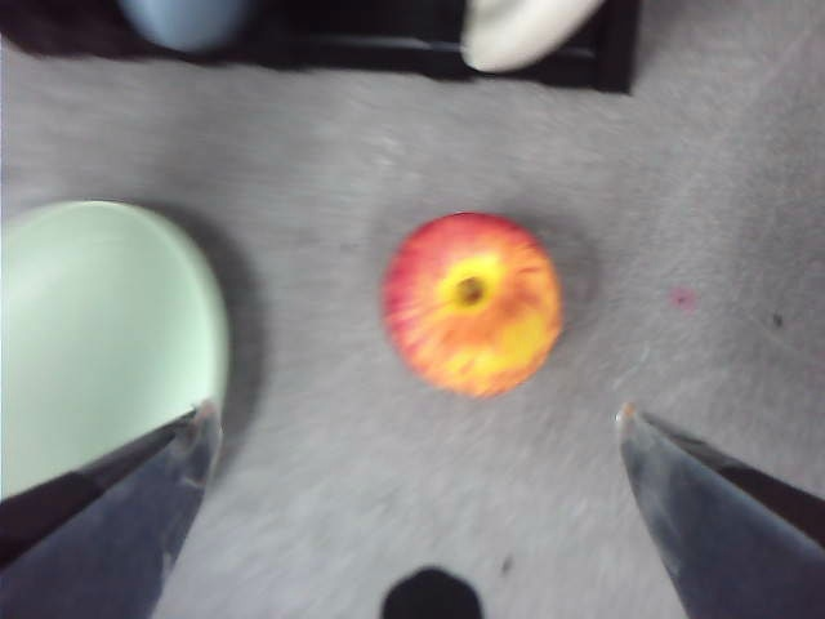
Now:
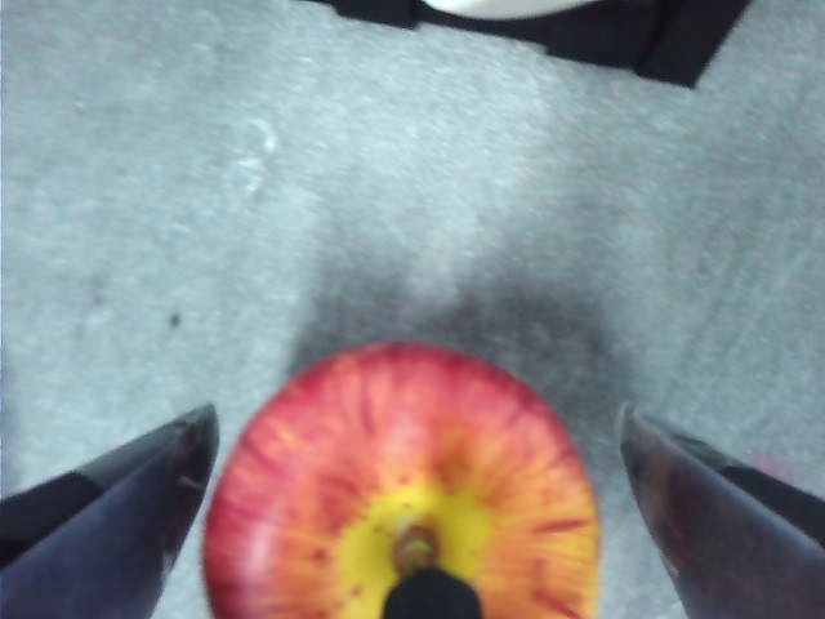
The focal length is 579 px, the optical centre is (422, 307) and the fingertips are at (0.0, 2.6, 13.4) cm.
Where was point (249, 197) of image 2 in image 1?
[386, 180]
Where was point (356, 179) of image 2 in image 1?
[444, 164]
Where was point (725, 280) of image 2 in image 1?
[650, 194]
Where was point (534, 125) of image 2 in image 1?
[539, 125]
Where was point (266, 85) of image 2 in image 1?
[391, 120]
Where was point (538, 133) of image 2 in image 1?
[542, 128]
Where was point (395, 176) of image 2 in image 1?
[465, 160]
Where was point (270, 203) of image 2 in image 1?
[398, 181]
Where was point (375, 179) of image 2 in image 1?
[455, 163]
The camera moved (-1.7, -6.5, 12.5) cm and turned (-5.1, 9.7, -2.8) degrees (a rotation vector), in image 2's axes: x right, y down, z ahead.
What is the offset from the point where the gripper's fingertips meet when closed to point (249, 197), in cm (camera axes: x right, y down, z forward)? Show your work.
Same point in image 1: (386, 180)
Lens distortion: small
Without the rotation = (386, 180) rotated by (5.1, -9.7, 2.8) degrees = (291, 117)
Shift in y = 117 - 197 = -80 px
Pixels from centre = 117 - 307 = -190 px
Depth = (focal length * move down - pixels from centre * move ahead) / shift = (579 * (-6.5) - (-190) * 12.5) / (-80) = (-3763.5 - (-2375)) / (-80) = -1388.5 / (-80) = 17.4 cm
Right of the camera = (x - centre x) * depth / focal length = (249 - 422) * 17.4 / 579 = -5.2 cm
Down from the camera = (y - centre y) * depth / focal length = (197 - 307) * 17.4 / 579 = -3.3 cm
From the fingertips = (right, down, depth) - fingertips = (-5.2, -3.3, 17.4) - (0.0, 2.6, 13.4) = (-5.2, -5.9, 4.0) cm
Would the fingertips close on that exact spot? no
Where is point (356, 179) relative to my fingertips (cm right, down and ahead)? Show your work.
Same point in image 1: (444, 164)
Lens distortion: small
Without the rotation = (444, 164) rotated by (5.1, -9.7, 2.8) degrees = (353, 105)
Shift in y = 105 - 179 = -74 px
Pixels from centre = 105 - 307 = -202 px
Depth = (focal length * move down - pixels from centre * move ahead) / shift = (579 * (-6.5) - (-202) * 12.5) / (-74) = (-3763.5 - (-2525)) / (-74) = -1238.5 / (-74) = 16.7 cm
Right of the camera = (x - centre x) * depth / focal length = (356 - 422) * 16.7 / 579 = -1.9 cm
Down from the camera = (y - centre y) * depth / focal length = (179 - 307) * 16.7 / 579 = -3.7 cm
From the fingertips = (right, down, depth) - fingertips = (-1.9, -3.7, 16.7) - (0.0, 2.6, 13.4) = (-1.9, -6.3, 3.3) cm
Would the fingertips close on that exact spot? no
